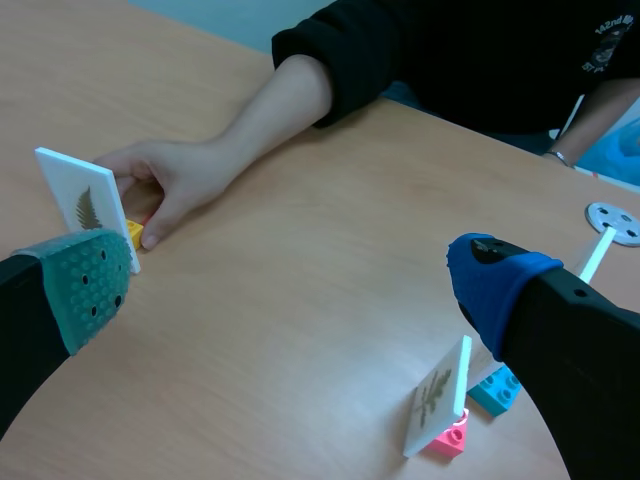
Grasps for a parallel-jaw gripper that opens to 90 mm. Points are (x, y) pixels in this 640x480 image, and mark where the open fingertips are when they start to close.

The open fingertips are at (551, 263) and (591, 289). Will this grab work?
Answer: Yes

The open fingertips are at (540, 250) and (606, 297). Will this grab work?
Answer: Yes

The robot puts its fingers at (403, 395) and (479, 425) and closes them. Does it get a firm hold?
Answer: Yes

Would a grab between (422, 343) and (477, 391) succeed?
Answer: Yes

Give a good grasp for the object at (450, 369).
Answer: [[408, 384], [480, 395]]

